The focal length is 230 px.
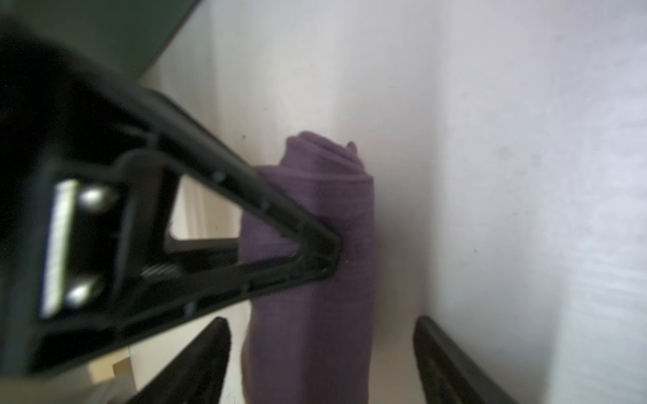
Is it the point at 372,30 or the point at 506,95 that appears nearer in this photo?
the point at 506,95

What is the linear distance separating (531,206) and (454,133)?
0.106ft

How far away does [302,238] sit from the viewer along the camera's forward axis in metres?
0.072

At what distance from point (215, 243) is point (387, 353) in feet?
0.312

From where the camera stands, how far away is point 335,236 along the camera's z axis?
79 millimetres

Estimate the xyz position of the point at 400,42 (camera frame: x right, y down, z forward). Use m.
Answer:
(0.030, -0.057, 0.087)

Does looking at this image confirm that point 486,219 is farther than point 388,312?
No

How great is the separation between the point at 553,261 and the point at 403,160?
5.6 cm

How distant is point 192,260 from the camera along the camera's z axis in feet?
0.293

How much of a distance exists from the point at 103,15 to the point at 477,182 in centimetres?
24.6

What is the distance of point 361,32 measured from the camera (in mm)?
95

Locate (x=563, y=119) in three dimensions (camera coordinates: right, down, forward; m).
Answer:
(0.069, -0.022, 0.064)

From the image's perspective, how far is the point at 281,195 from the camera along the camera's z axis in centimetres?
6.7

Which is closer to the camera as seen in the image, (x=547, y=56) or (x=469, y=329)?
(x=547, y=56)

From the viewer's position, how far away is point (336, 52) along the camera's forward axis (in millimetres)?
103

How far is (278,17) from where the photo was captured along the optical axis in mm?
120

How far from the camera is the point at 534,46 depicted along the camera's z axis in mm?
66
